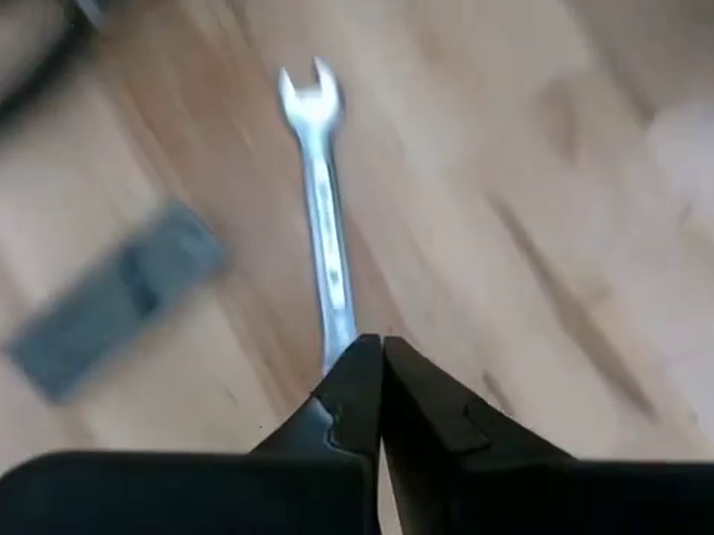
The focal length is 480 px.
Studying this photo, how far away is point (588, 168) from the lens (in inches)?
7.51

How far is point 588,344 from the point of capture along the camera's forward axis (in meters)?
0.18

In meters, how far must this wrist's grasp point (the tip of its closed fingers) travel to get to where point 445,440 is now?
0.05

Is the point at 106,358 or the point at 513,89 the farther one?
the point at 513,89

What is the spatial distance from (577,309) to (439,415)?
0.434 feet

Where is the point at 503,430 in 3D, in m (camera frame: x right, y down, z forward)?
(0.019, 0.022, 0.065)

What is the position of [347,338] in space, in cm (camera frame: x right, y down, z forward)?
(-0.4, 2.4, 16.2)

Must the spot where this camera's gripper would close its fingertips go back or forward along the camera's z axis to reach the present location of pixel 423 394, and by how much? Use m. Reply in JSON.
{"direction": "back", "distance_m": 0.034}

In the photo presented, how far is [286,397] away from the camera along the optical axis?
6.09 inches

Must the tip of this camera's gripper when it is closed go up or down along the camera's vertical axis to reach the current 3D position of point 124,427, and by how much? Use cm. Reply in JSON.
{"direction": "down", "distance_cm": 3.0}

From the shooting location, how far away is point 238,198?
161 millimetres

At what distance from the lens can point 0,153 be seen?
14.8cm

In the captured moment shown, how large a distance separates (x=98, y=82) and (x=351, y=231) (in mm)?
99

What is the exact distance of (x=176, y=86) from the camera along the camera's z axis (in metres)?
0.16

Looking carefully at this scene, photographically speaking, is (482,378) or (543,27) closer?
(482,378)

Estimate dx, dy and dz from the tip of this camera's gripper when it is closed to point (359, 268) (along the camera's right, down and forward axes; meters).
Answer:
(-0.005, -0.019, 0.057)

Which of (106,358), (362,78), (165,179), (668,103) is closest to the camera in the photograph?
(106,358)

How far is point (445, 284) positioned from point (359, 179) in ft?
0.16

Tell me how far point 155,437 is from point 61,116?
0.357ft

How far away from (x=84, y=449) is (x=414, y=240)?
0.13 meters

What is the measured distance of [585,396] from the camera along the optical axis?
0.18 m

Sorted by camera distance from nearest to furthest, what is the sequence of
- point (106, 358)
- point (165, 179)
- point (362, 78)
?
point (106, 358)
point (165, 179)
point (362, 78)

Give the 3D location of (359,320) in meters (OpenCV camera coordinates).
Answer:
(0.000, 0.018, 0.164)

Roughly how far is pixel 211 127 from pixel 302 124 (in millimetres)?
31

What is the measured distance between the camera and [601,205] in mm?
190

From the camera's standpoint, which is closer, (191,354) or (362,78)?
(191,354)

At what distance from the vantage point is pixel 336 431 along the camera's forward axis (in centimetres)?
6.2
